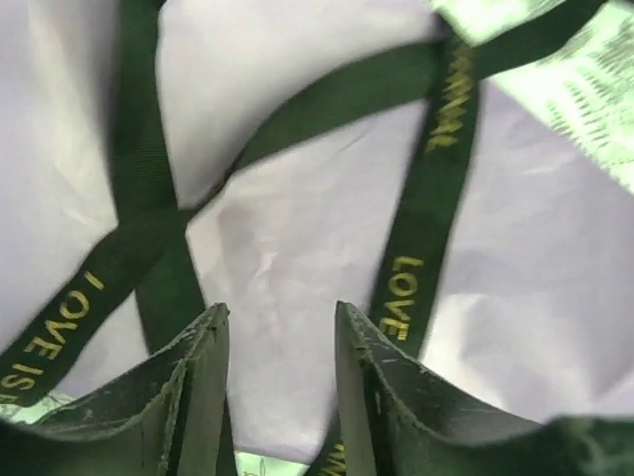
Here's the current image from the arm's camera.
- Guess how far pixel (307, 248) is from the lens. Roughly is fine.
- 9 in
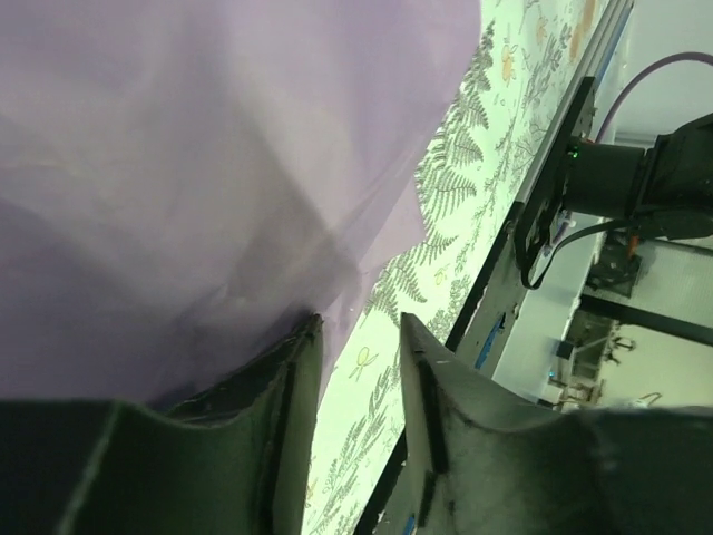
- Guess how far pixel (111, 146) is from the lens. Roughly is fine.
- 3 in
